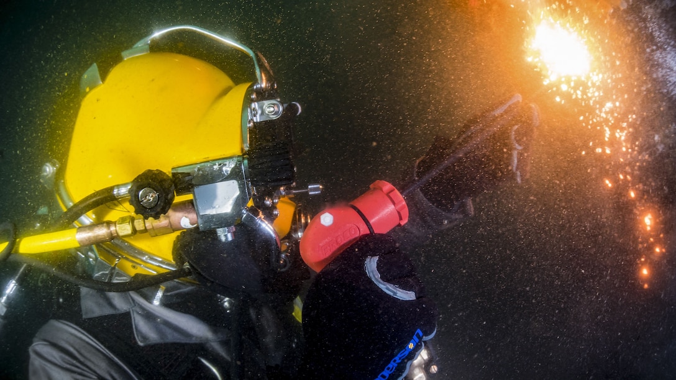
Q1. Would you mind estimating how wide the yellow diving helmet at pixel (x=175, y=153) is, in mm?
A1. 299 millimeters

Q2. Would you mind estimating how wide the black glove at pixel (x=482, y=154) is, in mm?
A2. 107 millimeters

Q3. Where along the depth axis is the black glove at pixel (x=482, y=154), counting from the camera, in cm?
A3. 61.5 centimeters

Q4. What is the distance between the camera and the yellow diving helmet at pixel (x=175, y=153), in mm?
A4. 435 millimeters

